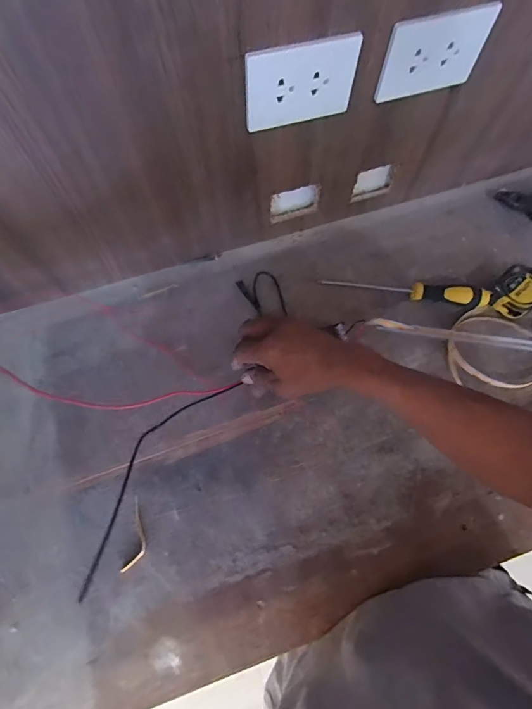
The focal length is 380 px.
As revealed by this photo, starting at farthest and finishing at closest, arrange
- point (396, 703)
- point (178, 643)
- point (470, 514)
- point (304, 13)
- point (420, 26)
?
point (470, 514) → point (178, 643) → point (420, 26) → point (304, 13) → point (396, 703)

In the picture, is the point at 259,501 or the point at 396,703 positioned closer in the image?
the point at 396,703

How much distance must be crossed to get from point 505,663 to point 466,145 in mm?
634

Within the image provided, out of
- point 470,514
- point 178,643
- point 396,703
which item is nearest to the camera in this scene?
point 396,703

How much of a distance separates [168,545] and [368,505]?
10.03 inches

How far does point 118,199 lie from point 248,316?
232mm

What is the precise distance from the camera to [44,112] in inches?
13.65

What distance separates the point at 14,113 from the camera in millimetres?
340

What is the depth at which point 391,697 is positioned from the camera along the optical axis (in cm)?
28.6

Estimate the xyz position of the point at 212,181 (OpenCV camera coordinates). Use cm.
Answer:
(-6.8, -22.0, 48.0)

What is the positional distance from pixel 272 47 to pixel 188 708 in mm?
1756

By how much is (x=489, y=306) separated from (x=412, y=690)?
1.637 ft

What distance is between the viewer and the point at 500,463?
0.358 m

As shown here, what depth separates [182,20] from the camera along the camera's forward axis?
1.044 ft

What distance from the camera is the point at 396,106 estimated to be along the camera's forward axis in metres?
0.466

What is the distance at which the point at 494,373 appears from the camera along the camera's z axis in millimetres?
541

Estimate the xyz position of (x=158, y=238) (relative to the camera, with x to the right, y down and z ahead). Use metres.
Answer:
(-0.156, -0.168, 0.546)

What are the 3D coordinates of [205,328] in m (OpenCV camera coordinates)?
(-0.090, -0.039, 0.558)

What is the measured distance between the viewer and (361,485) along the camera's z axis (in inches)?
19.25

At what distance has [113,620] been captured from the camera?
1.417 feet

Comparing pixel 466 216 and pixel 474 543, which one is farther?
pixel 466 216

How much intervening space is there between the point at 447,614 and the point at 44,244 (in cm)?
60.5

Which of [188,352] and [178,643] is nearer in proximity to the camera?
[178,643]
